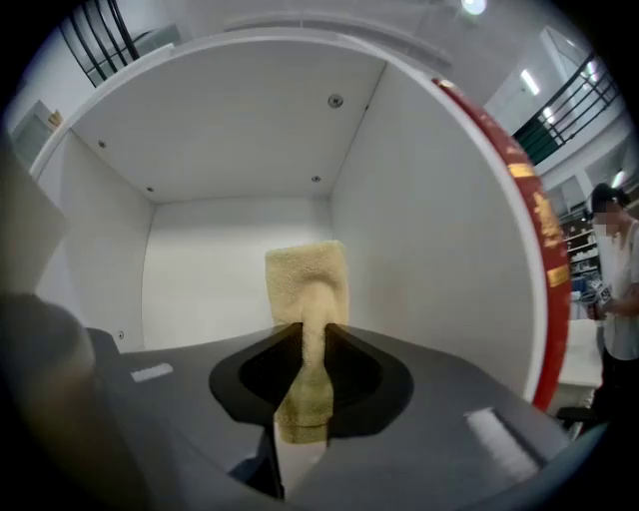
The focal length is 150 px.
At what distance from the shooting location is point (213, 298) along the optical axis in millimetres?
218

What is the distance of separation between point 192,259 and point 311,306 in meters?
0.250

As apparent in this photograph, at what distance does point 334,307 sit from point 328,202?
0.736 feet

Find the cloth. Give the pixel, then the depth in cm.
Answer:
(308, 279), 11.2 cm

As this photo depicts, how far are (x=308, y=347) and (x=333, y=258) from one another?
0.231ft

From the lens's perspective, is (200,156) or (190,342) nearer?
(200,156)

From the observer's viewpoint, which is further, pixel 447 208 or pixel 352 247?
pixel 352 247

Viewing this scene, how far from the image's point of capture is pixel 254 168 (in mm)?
196

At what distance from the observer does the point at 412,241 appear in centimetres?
8.8

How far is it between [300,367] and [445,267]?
11.8 cm

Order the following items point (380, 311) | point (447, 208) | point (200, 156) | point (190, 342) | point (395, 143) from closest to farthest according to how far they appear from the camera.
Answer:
point (447, 208)
point (395, 143)
point (380, 311)
point (200, 156)
point (190, 342)

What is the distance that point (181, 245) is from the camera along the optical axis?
0.740 feet

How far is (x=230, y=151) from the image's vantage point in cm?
15.9

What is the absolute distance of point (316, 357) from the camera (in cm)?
10.0

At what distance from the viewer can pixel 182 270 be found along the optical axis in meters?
0.217

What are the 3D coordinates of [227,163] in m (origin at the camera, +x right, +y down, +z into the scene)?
(-0.129, -0.126, 0.177)

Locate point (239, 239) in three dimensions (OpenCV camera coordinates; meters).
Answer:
(-0.139, -0.023, 0.247)

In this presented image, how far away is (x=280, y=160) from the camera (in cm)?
18.8
